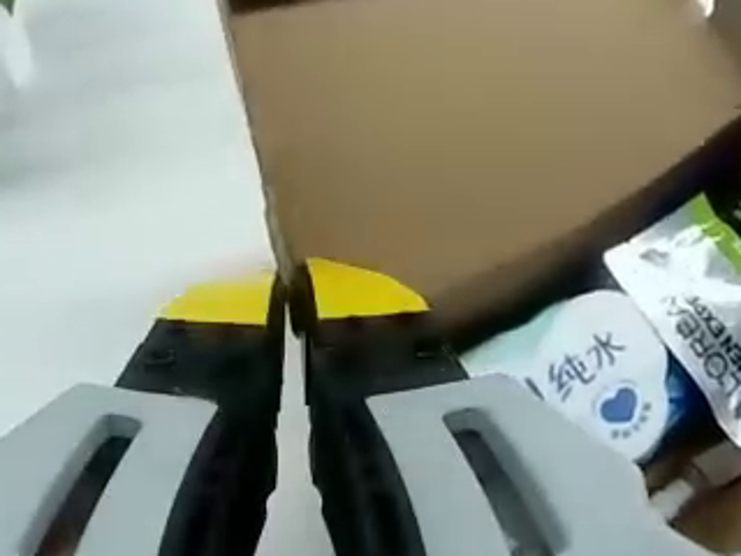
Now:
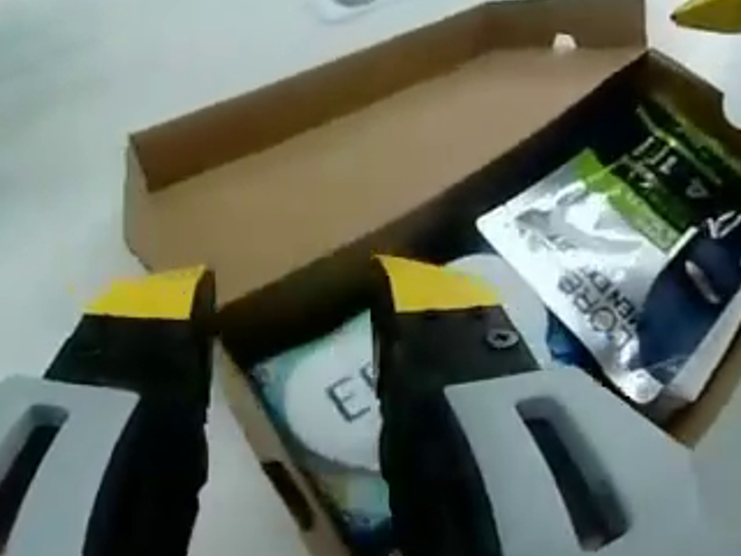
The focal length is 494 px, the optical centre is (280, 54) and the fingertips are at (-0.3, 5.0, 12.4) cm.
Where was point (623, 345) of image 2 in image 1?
[731, 391]
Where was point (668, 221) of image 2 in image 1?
out of view
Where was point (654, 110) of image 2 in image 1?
out of view
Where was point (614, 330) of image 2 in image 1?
[725, 375]
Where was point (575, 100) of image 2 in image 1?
[698, 143]
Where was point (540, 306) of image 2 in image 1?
[660, 347]
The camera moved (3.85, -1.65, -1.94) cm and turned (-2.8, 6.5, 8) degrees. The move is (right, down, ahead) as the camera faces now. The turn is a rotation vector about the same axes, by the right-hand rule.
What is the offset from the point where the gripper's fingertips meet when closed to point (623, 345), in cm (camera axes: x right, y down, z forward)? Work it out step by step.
Same point in image 1: (731, 391)
Lens distortion: too large to triangulate
Depth ≈ 13.1 cm
Right of the camera ≈ 13.3 cm
Down from the camera ≈ 11.3 cm
Offset = (right, down, depth) − fingertips = (13.3, 11.3, 13.1) − (-0.3, 5.0, 12.4) = (13.6, 6.3, 0.7) cm
Between the fingers? no
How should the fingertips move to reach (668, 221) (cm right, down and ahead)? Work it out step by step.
Same point in image 1: out of view, so can't triangulate
Depth ≈ 17.1 cm
Right of the camera ≈ 18.6 cm
Down from the camera ≈ 8.0 cm
Offset = (right, down, depth) − fingertips = (18.6, 8.0, 17.1) − (-0.3, 5.0, 12.4) = (18.9, 3.0, 4.7) cm
Between the fingers? no
